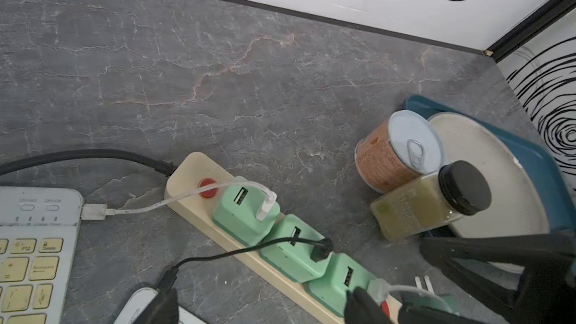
1. With the plug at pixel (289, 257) as the goal, is the required motion of the power strip to the left or to the right in the image?
A: left
B: right
B
2. which way from the green charger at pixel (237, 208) are the jaws in the image, right or left?
A: right
B: left
A
3. With respect to the picture, does the plug head down or up to reach the green charger?
A: up
B: down
A
